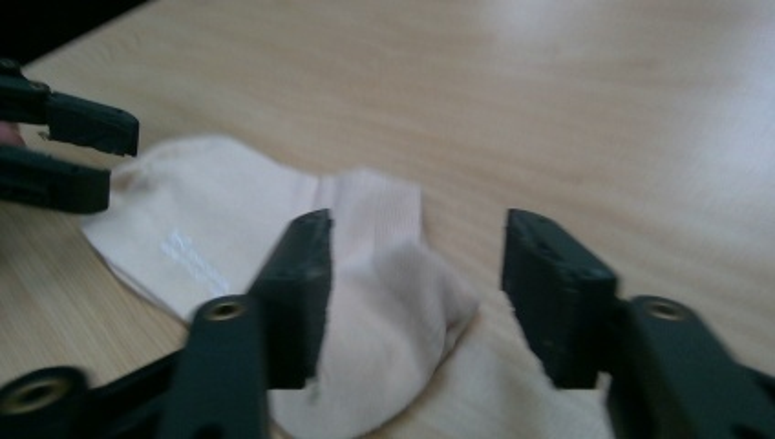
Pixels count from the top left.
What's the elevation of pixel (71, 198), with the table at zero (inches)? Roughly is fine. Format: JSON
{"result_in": 1}
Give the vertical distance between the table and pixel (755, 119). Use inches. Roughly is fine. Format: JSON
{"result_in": 0}
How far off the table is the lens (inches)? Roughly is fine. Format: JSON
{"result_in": 5}
